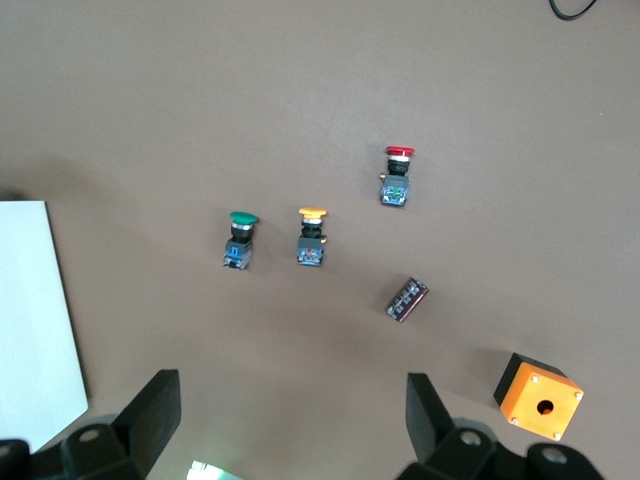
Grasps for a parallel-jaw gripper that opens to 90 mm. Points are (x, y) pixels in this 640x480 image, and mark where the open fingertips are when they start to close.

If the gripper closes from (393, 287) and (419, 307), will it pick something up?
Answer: Yes

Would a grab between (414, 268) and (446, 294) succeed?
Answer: No

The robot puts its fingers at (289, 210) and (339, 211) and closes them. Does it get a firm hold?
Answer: Yes

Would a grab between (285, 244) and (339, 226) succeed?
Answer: Yes

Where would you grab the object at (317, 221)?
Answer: [[294, 234], [333, 237]]

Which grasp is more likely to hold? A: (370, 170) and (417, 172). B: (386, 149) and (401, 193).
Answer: A

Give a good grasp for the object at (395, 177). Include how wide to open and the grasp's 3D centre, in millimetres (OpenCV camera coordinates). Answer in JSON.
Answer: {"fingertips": [[373, 173], [415, 178]], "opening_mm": 58, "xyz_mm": [99, -91, 538]}

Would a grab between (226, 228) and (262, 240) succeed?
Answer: Yes

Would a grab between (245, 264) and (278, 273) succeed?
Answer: No

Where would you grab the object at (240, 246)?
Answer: [[226, 234], [259, 244]]

